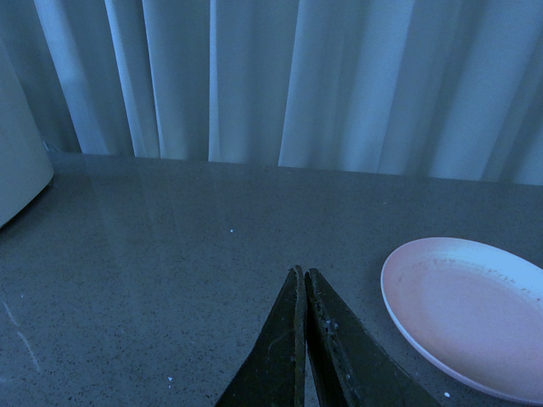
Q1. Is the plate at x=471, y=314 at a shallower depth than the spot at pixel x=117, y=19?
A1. Yes

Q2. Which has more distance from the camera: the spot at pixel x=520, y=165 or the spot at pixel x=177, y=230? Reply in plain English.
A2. When the spot at pixel x=177, y=230 and the spot at pixel x=520, y=165 are compared by camera distance, the farther is the spot at pixel x=520, y=165.

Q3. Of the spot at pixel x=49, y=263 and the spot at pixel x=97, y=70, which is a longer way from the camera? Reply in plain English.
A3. As for the spot at pixel x=49, y=263 and the spot at pixel x=97, y=70, the farther away is the spot at pixel x=97, y=70.

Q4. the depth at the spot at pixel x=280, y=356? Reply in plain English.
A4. The estimated depth of the spot at pixel x=280, y=356 from the camera is 6.5 cm.

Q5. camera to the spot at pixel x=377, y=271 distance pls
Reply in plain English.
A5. The camera's distance to the spot at pixel x=377, y=271 comes out to 45.3 cm.

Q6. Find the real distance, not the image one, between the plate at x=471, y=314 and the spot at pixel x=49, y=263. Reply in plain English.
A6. The distance separating the plate at x=471, y=314 and the spot at pixel x=49, y=263 is roughly 54.9 cm.

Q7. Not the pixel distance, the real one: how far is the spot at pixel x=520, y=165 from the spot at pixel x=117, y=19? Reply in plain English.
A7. Going straight from the spot at pixel x=520, y=165 to the spot at pixel x=117, y=19 covers 82.2 cm.

